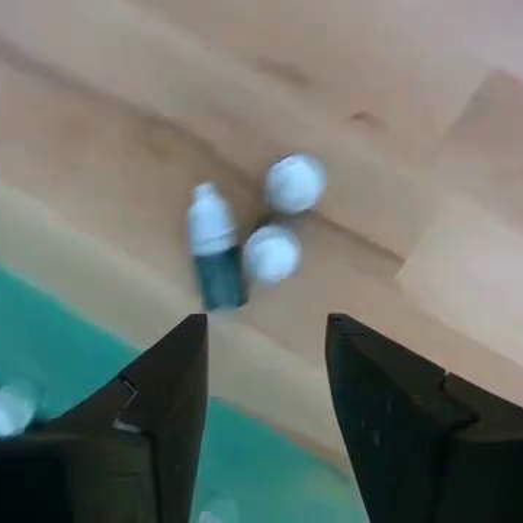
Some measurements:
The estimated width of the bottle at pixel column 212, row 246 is eighteen millimetres.
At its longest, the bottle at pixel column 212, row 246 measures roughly forty-seven millimetres.
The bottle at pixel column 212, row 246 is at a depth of one hundred seventy-six millimetres.
